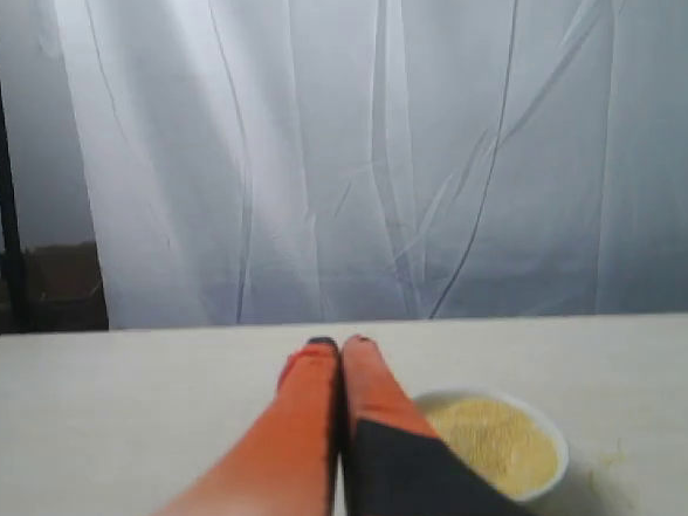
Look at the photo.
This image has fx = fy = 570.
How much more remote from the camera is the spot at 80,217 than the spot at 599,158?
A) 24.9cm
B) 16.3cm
B)
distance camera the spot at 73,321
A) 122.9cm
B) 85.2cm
B)
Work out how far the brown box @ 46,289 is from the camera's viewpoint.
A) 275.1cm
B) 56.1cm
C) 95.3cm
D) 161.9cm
C)
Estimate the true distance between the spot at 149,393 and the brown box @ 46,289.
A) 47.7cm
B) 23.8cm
A)
